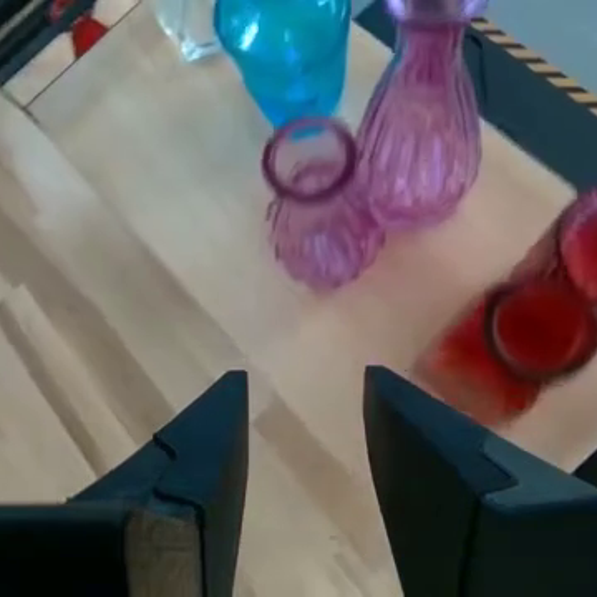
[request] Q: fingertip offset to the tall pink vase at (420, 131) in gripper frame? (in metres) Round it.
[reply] right: 0.06; up: 0.04; forward: 0.16
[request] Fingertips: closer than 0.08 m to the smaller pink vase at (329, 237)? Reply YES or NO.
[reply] NO
